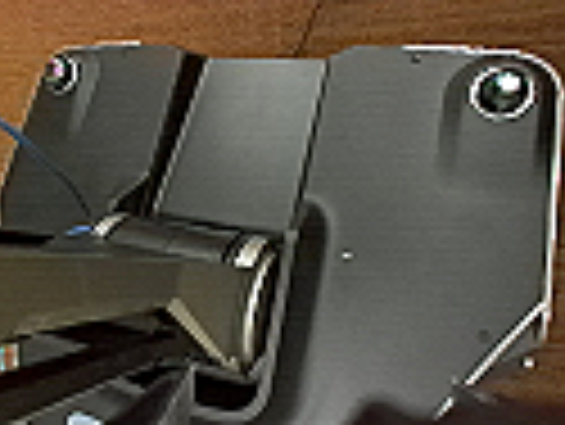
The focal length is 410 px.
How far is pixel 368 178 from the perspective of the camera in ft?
1.414

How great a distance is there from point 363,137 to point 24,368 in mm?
363

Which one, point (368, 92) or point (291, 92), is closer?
point (368, 92)

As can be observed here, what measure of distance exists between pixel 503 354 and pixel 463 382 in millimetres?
44

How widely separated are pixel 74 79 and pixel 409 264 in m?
0.485

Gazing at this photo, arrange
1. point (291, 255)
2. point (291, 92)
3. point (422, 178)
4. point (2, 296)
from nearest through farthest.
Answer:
point (2, 296), point (291, 255), point (422, 178), point (291, 92)

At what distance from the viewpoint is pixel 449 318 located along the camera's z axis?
1.276 ft

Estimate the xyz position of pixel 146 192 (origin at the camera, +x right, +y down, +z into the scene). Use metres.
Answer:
(-0.163, -0.024, 0.483)

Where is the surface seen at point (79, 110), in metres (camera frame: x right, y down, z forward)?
(-0.274, -0.137, 0.536)

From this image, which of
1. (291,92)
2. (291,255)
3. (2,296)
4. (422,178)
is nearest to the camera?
(2,296)

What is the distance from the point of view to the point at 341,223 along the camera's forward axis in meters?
0.423

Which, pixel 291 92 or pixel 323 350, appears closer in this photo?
pixel 323 350

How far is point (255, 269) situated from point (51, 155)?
1.192ft

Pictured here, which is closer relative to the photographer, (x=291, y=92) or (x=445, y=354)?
(x=445, y=354)

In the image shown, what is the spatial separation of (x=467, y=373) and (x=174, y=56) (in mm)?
487

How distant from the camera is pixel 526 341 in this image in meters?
0.378

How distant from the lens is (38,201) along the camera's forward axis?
51.9 centimetres

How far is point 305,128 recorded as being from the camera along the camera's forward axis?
0.494 meters

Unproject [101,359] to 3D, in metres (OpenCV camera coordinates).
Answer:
(-0.101, 0.082, 0.223)

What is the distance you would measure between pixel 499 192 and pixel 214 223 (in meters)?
0.299

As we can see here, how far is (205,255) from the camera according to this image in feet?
1.129

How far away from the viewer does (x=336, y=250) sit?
0.417 m

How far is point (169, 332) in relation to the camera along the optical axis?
0.971ft
